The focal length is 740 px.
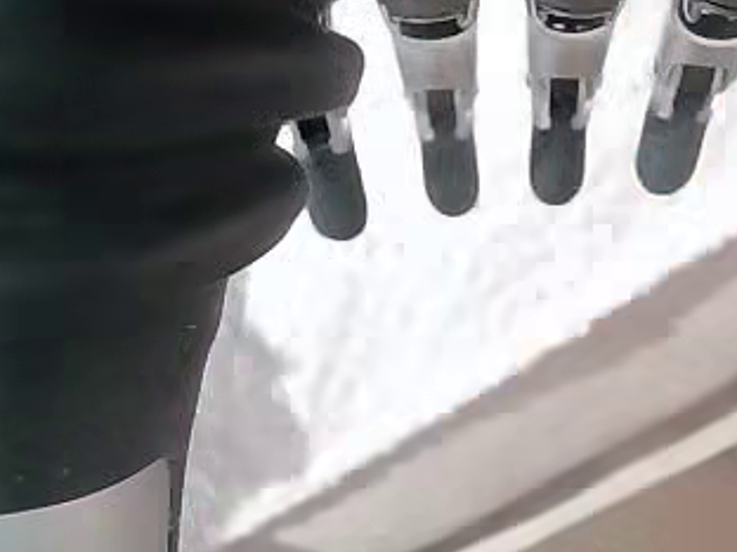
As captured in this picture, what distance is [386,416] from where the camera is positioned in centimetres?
26.5

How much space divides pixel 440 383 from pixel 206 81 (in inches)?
8.27

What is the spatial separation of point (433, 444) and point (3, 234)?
21.8 cm

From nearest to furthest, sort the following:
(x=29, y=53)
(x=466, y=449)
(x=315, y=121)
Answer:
1. (x=29, y=53)
2. (x=315, y=121)
3. (x=466, y=449)

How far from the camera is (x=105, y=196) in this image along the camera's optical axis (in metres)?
0.056

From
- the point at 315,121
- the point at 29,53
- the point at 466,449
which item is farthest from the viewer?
the point at 466,449

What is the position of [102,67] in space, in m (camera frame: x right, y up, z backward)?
(-0.017, 0.013, -0.053)

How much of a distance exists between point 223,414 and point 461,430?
9.4 centimetres

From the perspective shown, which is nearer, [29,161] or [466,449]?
[29,161]

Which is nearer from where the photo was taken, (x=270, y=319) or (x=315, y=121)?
(x=315, y=121)

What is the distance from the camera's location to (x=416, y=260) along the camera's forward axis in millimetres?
266

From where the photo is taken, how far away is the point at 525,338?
0.821 feet

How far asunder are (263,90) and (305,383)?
22.3cm

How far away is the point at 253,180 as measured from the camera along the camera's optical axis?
65 millimetres

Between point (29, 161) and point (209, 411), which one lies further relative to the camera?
point (209, 411)

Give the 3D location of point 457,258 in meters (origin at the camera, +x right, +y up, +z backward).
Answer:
(0.031, 0.006, -0.261)

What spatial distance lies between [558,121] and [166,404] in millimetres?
113

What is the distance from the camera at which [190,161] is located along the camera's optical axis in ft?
0.199

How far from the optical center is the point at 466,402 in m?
0.255

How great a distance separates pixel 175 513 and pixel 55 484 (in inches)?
0.66

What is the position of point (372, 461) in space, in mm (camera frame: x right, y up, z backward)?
(1, -66, -266)

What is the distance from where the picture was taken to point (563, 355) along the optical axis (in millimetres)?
247

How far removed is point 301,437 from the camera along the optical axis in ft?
0.909
